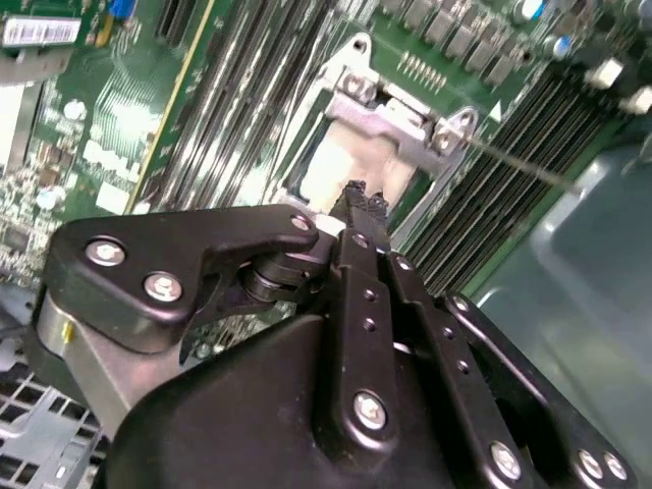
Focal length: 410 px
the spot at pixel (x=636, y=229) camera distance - 15.6 cm.
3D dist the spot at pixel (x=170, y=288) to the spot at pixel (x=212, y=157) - 12.1 cm.
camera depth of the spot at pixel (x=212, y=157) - 18.1 cm.
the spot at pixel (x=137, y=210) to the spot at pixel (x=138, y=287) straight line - 12.1 cm.
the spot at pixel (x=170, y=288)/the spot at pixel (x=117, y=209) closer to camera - The spot at pixel (x=170, y=288).
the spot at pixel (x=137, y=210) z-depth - 17.5 cm.
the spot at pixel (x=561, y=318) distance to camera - 16.5 cm.
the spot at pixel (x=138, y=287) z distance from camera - 6.7 cm.
